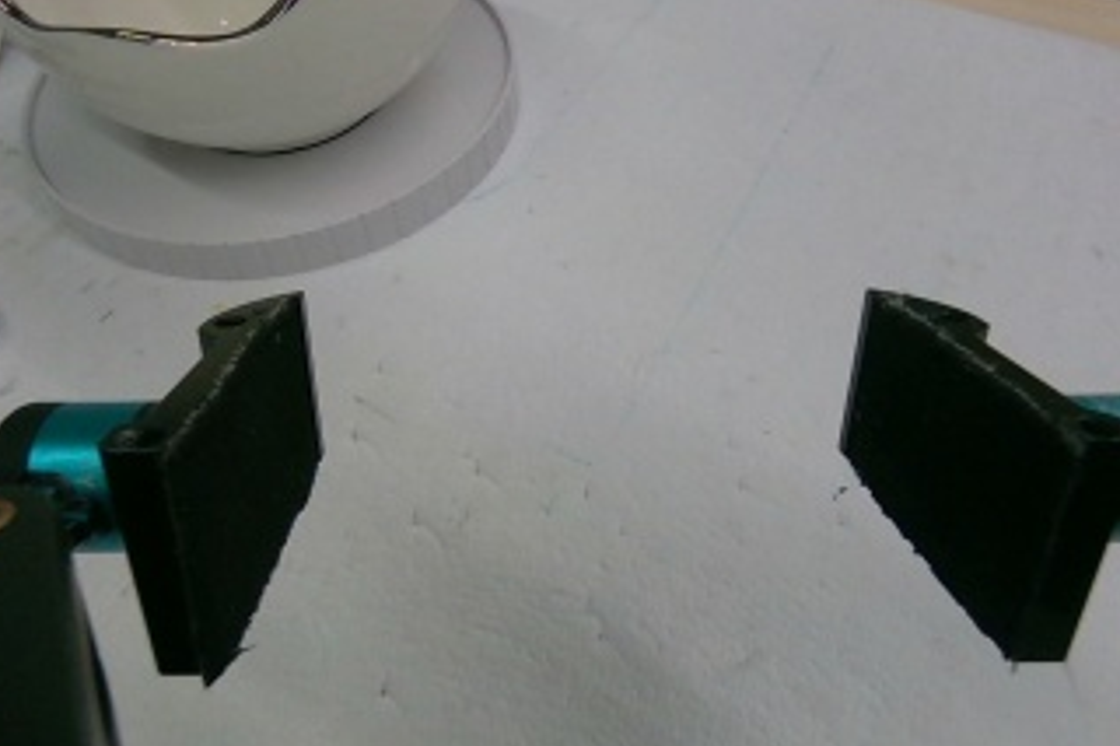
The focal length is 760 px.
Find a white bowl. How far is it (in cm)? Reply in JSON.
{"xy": [239, 57], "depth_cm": 18.2}
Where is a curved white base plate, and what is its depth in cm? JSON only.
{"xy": [190, 211], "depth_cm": 22.7}
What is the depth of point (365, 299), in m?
0.222
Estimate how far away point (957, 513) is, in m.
0.088
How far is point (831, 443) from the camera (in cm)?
19.0
